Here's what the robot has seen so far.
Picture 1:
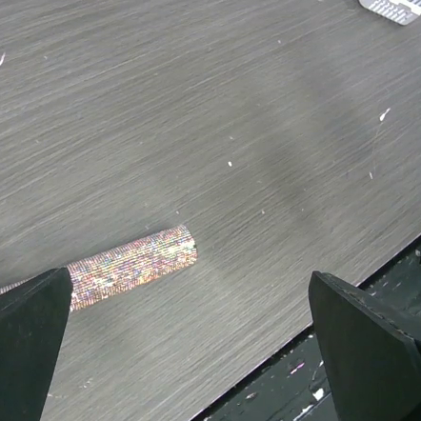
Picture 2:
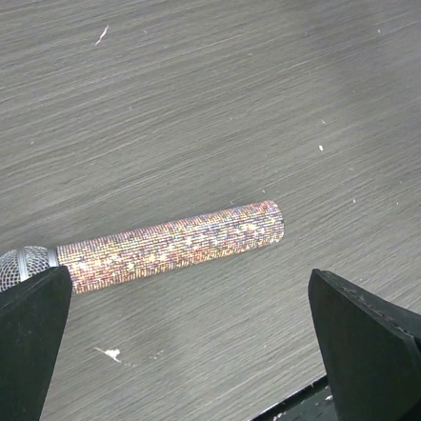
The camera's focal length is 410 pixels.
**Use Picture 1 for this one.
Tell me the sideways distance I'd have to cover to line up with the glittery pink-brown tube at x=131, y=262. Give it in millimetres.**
It comes to 51 mm to the left.

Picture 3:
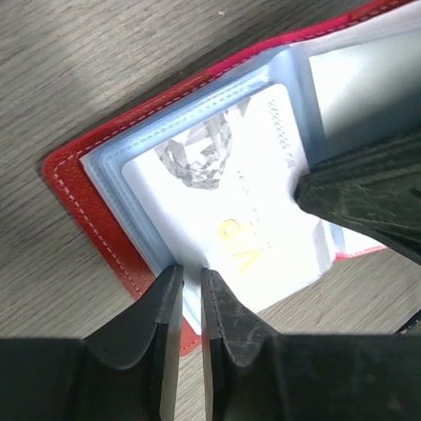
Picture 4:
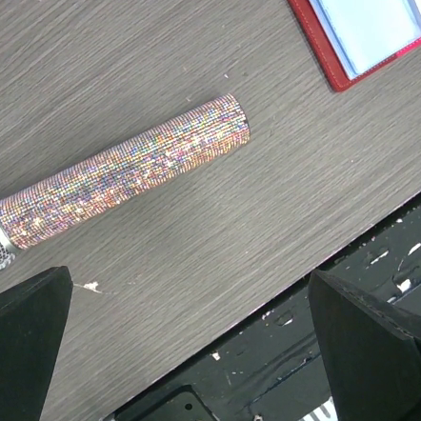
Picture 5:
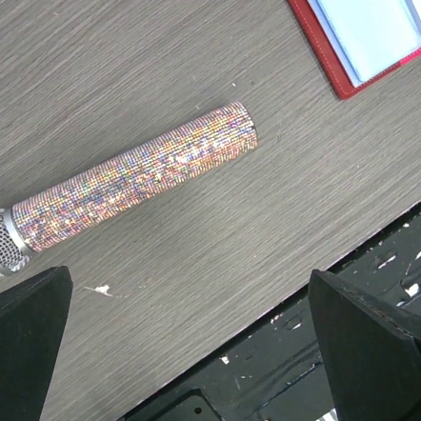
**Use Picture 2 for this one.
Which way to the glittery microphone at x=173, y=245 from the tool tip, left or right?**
That's left.

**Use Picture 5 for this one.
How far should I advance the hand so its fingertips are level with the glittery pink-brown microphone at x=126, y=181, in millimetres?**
129 mm in the pointing direction.

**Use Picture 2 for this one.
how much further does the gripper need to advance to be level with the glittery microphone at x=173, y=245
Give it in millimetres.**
Something like 110 mm.

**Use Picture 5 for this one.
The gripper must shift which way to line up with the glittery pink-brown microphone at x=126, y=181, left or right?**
Left.

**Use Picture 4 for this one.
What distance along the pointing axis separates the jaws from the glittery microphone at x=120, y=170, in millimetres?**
About 128 mm along the axis.

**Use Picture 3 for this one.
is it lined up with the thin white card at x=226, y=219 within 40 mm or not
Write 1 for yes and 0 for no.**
1

